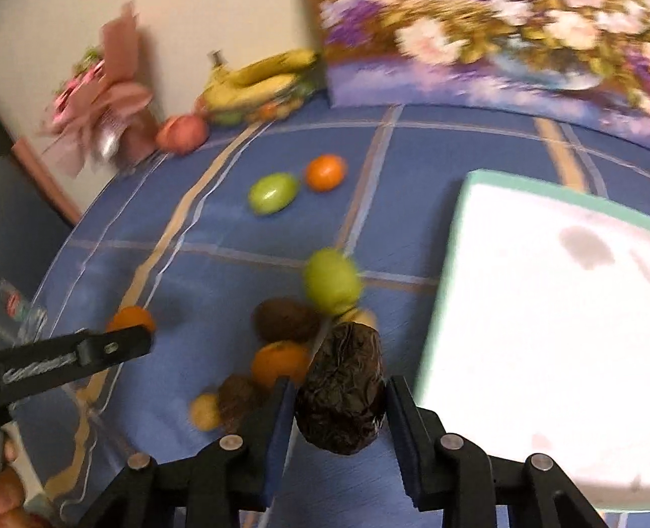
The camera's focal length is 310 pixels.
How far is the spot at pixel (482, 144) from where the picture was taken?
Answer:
approx. 0.292 meters
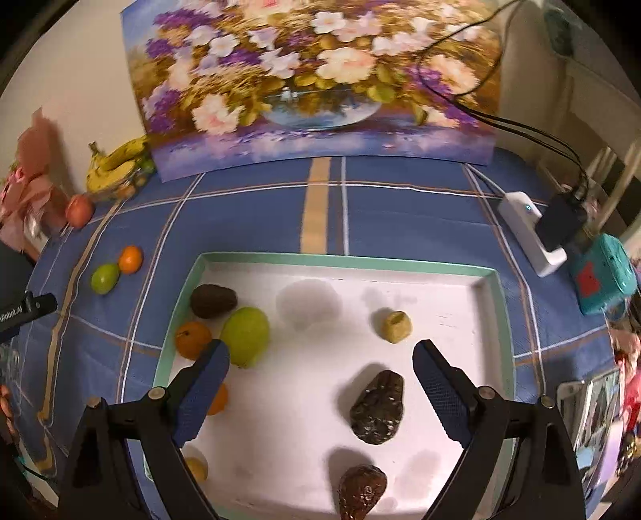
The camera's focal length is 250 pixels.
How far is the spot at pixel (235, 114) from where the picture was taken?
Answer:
approx. 0.294 meters
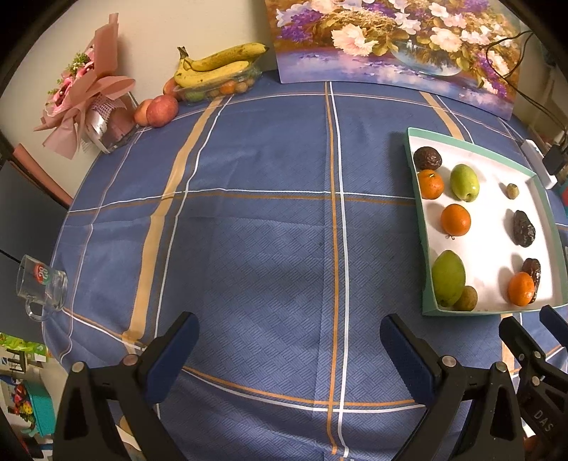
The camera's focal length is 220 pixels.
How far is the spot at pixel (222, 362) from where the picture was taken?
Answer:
approx. 0.181 meters
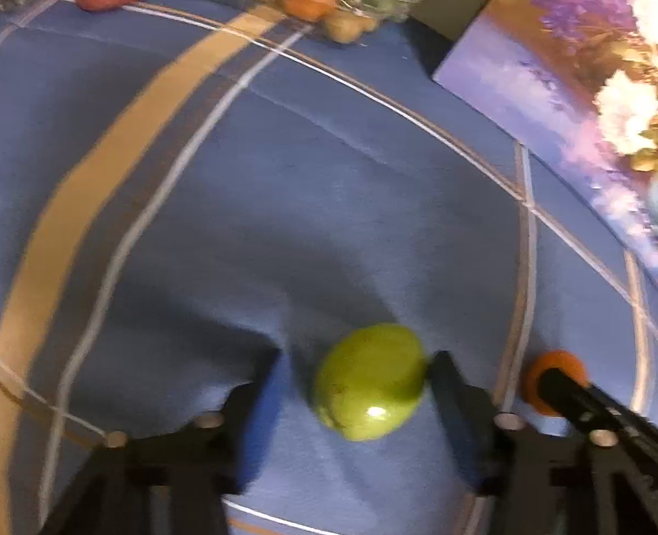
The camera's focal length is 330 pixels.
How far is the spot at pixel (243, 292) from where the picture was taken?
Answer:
approx. 0.127 meters
